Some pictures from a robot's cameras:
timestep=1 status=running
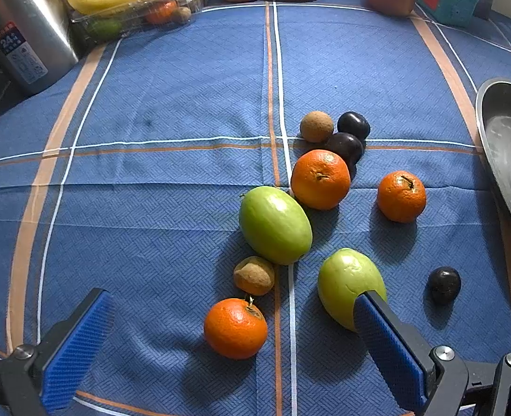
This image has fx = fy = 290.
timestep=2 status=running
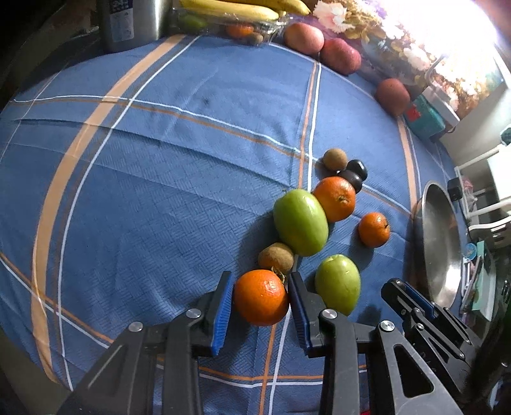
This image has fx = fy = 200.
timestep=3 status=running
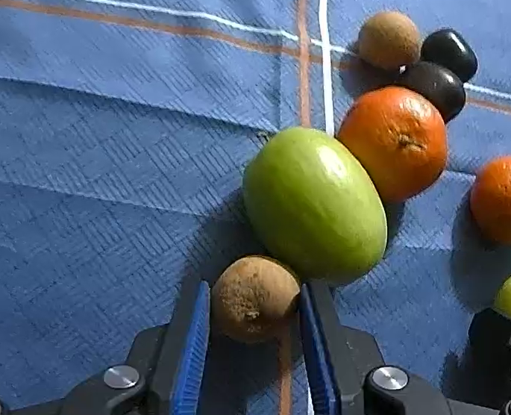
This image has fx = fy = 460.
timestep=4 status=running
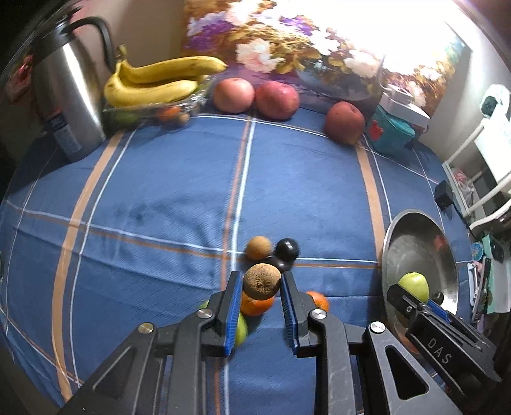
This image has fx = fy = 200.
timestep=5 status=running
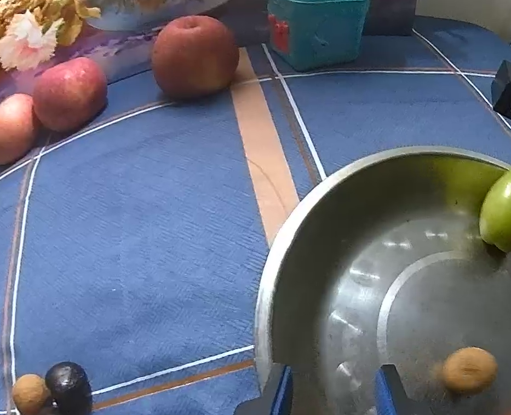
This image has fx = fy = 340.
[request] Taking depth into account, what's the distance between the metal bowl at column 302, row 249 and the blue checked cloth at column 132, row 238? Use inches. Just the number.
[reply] 4.4
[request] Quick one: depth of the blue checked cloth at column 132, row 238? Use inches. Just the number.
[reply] 8.1
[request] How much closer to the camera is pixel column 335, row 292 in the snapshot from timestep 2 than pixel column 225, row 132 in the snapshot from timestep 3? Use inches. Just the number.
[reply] 1.0
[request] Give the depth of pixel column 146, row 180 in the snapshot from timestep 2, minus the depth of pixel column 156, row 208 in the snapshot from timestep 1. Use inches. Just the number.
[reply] -2.8
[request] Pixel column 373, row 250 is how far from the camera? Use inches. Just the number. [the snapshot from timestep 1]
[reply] 7.3
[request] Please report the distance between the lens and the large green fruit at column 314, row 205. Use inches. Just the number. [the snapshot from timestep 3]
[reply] 5.0
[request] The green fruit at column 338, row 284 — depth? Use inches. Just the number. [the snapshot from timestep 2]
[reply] 5.2
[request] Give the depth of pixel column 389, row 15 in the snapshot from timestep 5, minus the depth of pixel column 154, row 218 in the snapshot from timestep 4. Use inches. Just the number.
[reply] 5.1
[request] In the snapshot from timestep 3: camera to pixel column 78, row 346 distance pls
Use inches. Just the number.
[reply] 5.2
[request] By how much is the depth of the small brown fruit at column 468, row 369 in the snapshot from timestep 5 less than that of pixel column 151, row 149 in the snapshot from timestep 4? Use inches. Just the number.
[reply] 4.9
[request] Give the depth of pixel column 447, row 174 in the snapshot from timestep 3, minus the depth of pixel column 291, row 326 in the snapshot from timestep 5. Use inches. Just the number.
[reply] 1.3
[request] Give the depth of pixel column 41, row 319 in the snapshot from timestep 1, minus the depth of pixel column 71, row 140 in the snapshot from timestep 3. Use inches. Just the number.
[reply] 1.1
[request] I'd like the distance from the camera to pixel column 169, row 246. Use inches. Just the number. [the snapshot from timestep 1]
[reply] 7.6
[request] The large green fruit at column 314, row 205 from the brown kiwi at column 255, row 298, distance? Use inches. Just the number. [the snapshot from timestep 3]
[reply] 1.2
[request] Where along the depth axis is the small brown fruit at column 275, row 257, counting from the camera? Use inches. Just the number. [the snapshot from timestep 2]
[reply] 5.2
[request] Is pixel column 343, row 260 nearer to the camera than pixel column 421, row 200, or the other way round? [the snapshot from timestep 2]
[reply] pixel column 343, row 260
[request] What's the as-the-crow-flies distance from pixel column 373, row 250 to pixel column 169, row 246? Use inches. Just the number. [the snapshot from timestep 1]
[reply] 5.6
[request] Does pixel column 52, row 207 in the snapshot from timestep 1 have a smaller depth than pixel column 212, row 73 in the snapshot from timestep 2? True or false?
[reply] false
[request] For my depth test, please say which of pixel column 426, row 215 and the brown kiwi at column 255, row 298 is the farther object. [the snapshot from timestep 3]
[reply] pixel column 426, row 215
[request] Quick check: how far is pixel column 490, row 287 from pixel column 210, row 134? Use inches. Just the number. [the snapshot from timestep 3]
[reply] 5.1
